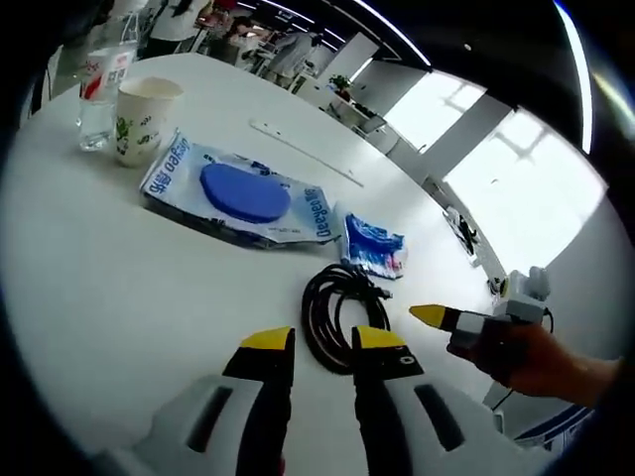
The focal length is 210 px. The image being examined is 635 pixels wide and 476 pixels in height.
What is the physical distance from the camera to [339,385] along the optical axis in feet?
0.49

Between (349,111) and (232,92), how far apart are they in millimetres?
3316

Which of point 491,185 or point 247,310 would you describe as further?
point 491,185

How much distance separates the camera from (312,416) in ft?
0.39

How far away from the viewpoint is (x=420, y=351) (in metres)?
0.24

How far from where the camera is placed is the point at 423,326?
28.2 centimetres

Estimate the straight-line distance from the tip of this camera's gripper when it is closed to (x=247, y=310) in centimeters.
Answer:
6.2

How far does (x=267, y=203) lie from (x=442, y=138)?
334.1 centimetres

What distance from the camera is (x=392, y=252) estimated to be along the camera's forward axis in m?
0.33

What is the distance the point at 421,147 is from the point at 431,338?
3374mm

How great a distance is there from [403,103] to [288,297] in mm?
4647

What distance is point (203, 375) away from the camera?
96 millimetres

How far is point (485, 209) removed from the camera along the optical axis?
75.17 inches

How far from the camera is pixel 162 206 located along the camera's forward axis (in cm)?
14.5

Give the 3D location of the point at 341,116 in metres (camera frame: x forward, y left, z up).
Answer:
(3.291, -0.313, 2.131)

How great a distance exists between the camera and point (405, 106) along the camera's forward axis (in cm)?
343.1

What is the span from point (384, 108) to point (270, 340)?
4958mm

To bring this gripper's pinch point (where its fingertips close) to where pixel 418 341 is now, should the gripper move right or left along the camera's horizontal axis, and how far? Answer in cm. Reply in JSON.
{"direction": "right", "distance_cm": 13.8}

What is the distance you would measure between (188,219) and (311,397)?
7.11 inches

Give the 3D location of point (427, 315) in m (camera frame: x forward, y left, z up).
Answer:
(0.214, -0.122, -0.094)

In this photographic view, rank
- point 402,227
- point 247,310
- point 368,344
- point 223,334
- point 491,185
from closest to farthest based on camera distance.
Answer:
point 368,344
point 223,334
point 247,310
point 402,227
point 491,185

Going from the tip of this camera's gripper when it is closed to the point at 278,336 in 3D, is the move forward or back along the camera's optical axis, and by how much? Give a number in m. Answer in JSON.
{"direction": "back", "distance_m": 0.027}

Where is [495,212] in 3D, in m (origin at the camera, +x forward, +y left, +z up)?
(1.796, -1.965, 0.269)

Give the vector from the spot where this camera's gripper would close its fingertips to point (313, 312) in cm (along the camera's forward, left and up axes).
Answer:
(4.7, 0.7, -1.5)

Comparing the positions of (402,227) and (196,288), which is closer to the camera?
(196,288)

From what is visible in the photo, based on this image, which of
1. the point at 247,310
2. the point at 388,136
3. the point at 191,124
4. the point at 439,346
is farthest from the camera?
the point at 388,136

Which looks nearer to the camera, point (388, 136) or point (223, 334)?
point (223, 334)
